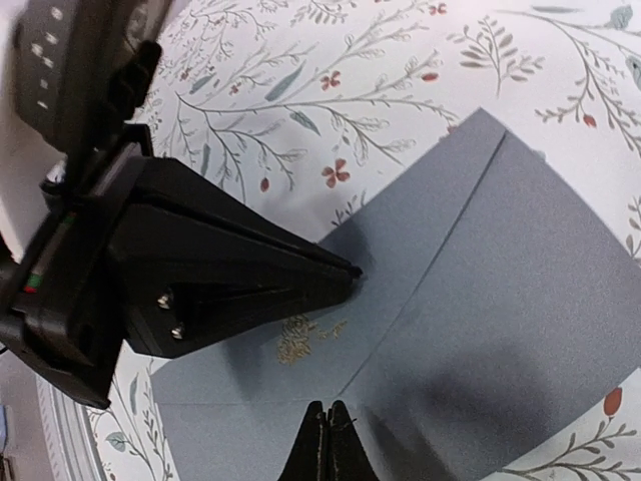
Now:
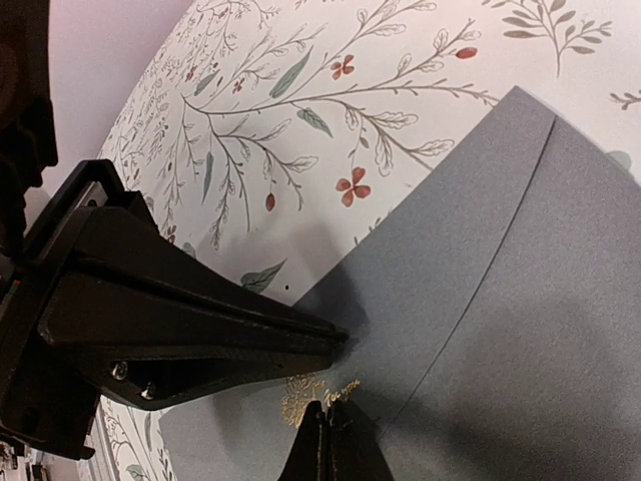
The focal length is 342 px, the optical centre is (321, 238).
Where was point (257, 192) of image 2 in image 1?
[253, 177]
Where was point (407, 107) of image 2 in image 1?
[381, 115]
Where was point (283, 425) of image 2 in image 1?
[277, 364]
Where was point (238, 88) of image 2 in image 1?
[235, 91]
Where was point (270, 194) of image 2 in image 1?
[265, 179]
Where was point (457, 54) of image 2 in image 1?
[423, 77]
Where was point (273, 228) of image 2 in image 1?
[267, 205]
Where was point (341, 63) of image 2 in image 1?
[329, 77]
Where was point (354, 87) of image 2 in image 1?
[339, 97]
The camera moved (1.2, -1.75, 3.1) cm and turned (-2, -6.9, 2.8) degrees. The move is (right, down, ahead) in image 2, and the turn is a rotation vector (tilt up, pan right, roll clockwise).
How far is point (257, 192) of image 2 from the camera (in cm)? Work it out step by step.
In image 1: (253, 177)
Lens distortion: small
Without the rotation = (253, 177) rotated by (2, 6.9, -2.8) degrees = (292, 168)
Disparity in x = 292 - 257 = 35 px
Pixels from centre = 292 - 321 = -29 px
Depth = (focal length * move right - pixels from centre * move ahead) / disparity = (342 * 1.2 - (-29) * 3.1) / 35 = (410.4 - (-89.9)) / 35 = 500.3 / 35 = 14.3 cm
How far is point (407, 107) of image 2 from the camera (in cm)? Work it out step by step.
In image 1: (381, 115)
Lens distortion: too large to triangulate
Depth: about 11.2 cm
